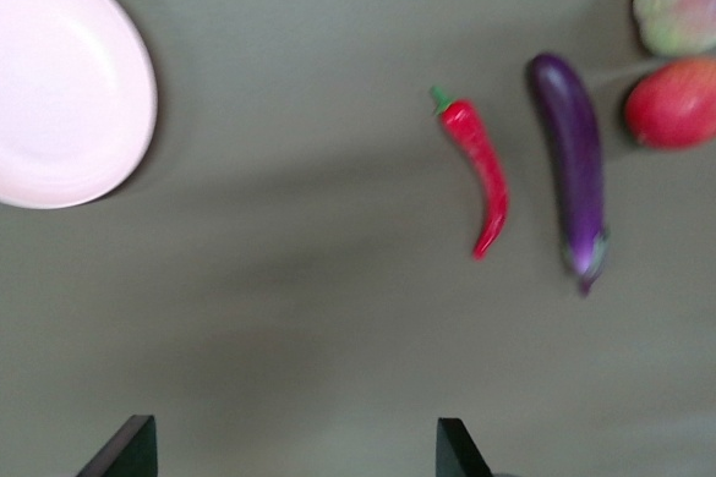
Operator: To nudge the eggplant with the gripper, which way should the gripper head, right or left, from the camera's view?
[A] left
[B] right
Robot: [B]
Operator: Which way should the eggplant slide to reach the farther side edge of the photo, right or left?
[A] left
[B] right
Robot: [A]
